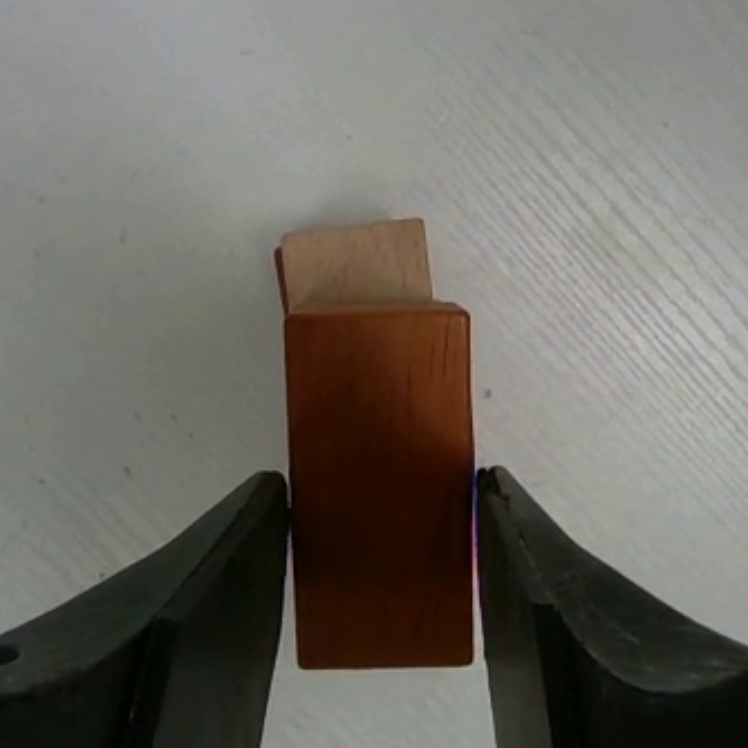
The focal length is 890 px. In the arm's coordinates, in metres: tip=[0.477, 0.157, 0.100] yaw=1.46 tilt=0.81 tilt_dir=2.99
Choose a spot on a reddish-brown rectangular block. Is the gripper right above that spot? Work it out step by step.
Reddish-brown rectangular block: pixel (379, 377)
Spot straight below the gripper: (381, 481)
Offset right in the picture ~ 0.000 m
Offset up in the picture ~ 0.018 m
Picture right, in the arm's axes = (cos(yaw), sin(yaw)) = (cos(1.46), sin(1.46)) = (0.111, 0.994)
Picture up, in the arm's axes = (-sin(yaw), cos(yaw)) = (-0.994, 0.111)
Move = offset right * picture right + offset up * picture up = 0.000 * (0.111, 0.994) + 0.018 * (-0.994, 0.111) = (-0.018, 0.002) m
Target = tip + move = (0.477, 0.157) + (-0.018, 0.002) = (0.459, 0.159) m
Length of the move = sqrt((-0.018)**2 + 0.002**2) = 0.018 m
Lined up (within 0.02 m)? 0.018 < 0.02, so yes
